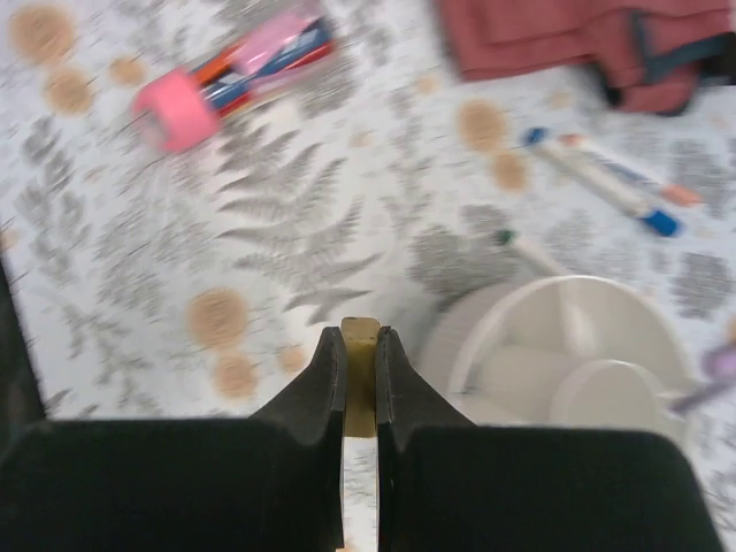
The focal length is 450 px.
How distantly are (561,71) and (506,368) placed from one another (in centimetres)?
24.7

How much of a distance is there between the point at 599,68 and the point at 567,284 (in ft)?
0.70

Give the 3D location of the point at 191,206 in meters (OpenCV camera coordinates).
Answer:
(-0.119, -0.050, 0.302)

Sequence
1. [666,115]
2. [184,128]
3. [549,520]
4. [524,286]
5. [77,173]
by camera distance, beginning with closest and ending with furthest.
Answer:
[549,520] < [524,286] < [184,128] < [77,173] < [666,115]

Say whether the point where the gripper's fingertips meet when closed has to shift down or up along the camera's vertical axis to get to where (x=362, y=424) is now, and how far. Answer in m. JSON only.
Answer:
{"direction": "down", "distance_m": 0.018}

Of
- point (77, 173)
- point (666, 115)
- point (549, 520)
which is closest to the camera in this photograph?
point (549, 520)

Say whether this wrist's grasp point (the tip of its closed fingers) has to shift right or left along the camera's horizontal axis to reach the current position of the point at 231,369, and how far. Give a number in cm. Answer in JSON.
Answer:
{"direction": "left", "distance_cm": 9.0}

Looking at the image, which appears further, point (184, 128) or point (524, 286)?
point (184, 128)

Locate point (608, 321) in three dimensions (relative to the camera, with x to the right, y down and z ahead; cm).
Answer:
(14.9, 2.5, 27.7)

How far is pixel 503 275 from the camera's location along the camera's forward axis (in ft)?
1.12

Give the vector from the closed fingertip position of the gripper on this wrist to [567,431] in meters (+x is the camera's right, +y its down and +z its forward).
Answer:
(0.016, -0.008, -0.116)

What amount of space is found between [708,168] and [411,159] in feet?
0.86

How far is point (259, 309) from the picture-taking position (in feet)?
1.01

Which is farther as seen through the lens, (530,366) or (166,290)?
(166,290)

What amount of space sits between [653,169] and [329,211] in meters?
0.27

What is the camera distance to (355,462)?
31.5cm

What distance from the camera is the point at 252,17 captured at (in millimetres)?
315

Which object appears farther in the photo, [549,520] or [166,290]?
[166,290]

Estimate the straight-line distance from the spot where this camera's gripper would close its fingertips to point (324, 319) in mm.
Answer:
169

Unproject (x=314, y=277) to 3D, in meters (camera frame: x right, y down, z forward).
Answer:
(-0.037, -0.002, 0.315)

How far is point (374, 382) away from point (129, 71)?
0.29 meters

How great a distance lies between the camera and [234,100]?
0.919 feet

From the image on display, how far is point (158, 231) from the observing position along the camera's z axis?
0.30 meters

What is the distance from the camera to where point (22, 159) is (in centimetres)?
28.5

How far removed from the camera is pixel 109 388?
0.947ft

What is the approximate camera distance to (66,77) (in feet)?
0.96

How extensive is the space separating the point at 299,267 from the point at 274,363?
0.224ft
